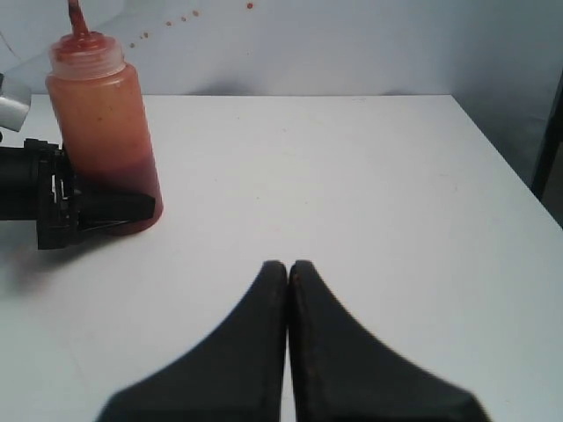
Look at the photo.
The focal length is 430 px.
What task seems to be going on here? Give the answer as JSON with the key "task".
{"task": "grasping or moving a squeeze bottle with a black gripper"}

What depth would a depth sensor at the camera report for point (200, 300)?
approximately 0.345 m

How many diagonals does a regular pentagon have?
Five diagonals

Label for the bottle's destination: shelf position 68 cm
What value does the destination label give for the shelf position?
The label gives a shelf position of 68 cm.

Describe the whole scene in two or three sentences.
A reddish squeeze bottle with a pointed nozzle stands near the far left of a white surface, with a black gripper-like device reaching in beside its base. The rest of the surface is mostly empty. Dark, tapering gripper parts rise from the bottom edge of the photo.

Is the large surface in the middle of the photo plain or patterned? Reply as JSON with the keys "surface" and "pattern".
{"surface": "white tabletop", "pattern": "plain"}

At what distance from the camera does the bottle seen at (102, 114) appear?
approximately 0.363 m

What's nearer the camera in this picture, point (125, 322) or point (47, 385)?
point (47, 385)

